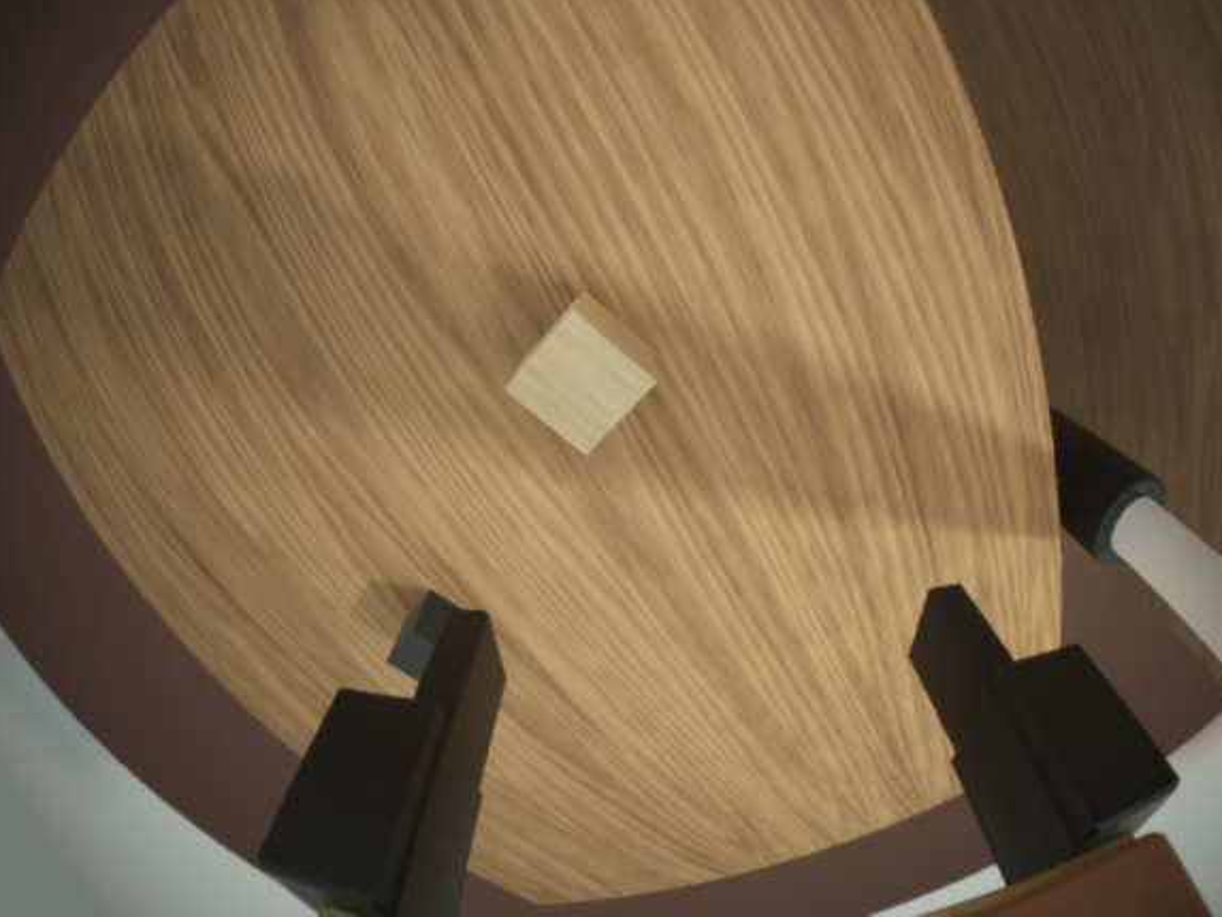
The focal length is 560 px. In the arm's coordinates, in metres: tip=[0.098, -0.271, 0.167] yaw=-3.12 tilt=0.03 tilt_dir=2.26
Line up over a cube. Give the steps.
Cube: at (585, 374)
Going straight down, the gripper lands at: (667, 354)
Gap right in the picture ~ -0.039 m
Gap up in the picture ~ 0.007 m (measured parallel to the ground, though from here the point appears below the landing spot)
Picture right, in the arm's axes = (cos(yaw), sin(yaw)) = (cos(-3.12), sin(-3.12)) = (-1.000, -0.022)
Picture up, in the arm's axes = (-sin(yaw), cos(yaw)) = (0.022, -1.000)
Move = gap right * picture right + gap up * picture up = -0.039 * (-1.000, -0.022) + 0.007 * (0.022, -1.000) = (0.039, -0.006) m
Target = tip + move = (0.098, -0.271) + (0.039, -0.006) = (0.137, -0.277) m
Length of the move = sqrt(0.039**2 + (-0.006)**2) = 0.039 m
Lined up to begin with (within 0.02 m)? 0.039 >= 0.02, so no
